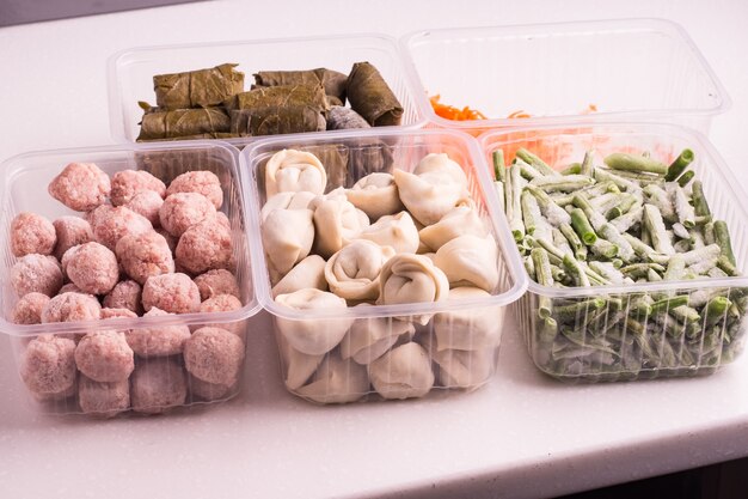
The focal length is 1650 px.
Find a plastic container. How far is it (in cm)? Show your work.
Location: (566, 74)
Endpoints: (414, 67), (717, 79)
Size in pixels = sqrt((717 - 414)**2 + (79 - 67)**2) = 303 px
True size ~ 19.5 cm
Distance from the camera = focal length * true size / size in pixels = 1650 * 19.5 / 303 = 106.2 cm
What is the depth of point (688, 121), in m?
0.94
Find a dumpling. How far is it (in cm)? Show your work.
Location: (312, 327)
Endpoints: (275, 298), (342, 339)
Size in pixels = sqrt((342 - 275)**2 + (339 - 298)**2) = 79 px
True size ~ 3.6 cm
Distance from the camera = focal length * true size / size in pixels = 1650 * 3.6 / 79 = 75.2 cm
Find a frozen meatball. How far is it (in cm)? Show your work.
Location: (158, 338)
Endpoints: (128, 341), (189, 334)
Size in pixels = sqrt((189 - 128)**2 + (341 - 334)**2) = 61 px
True size ~ 2.8 cm
Distance from the camera = focal length * true size / size in pixels = 1650 * 2.8 / 61 = 75.7 cm
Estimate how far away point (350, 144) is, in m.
0.91
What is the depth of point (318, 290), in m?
0.78
